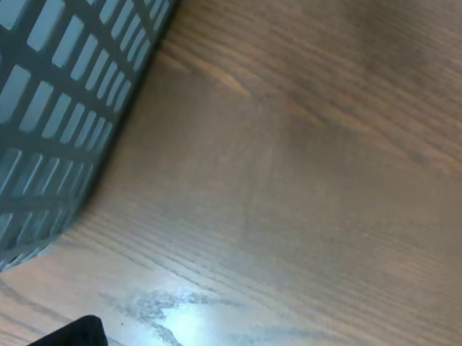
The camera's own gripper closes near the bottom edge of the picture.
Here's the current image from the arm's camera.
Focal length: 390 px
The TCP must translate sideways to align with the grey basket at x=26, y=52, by 0.119 m left.
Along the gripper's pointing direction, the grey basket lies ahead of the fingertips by 0.117 m.
